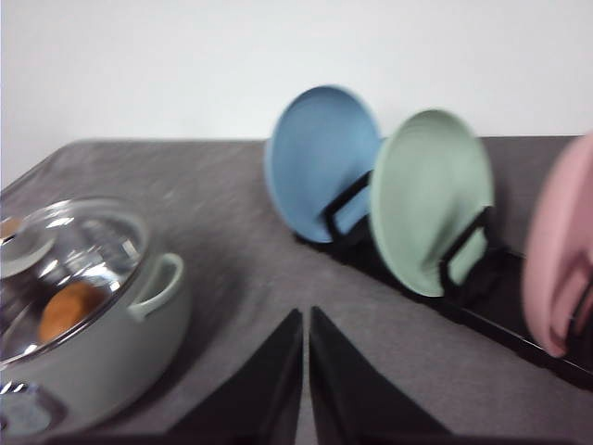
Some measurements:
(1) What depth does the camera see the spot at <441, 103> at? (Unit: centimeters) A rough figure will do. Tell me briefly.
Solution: From the lens, the spot at <441, 103> is about 70 centimeters away.
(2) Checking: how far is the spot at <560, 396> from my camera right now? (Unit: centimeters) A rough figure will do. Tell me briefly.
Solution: The distance between the lens and the spot at <560, 396> is 37 centimeters.
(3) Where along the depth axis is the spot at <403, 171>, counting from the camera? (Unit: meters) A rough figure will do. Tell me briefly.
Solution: From where the picture was taken, the spot at <403, 171> is about 0.44 meters away.
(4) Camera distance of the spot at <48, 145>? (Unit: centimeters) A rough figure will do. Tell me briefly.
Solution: In camera coordinates, the spot at <48, 145> has a depth of 111 centimeters.
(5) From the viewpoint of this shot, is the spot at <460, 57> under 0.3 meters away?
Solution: no
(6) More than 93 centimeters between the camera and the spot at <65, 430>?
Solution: no
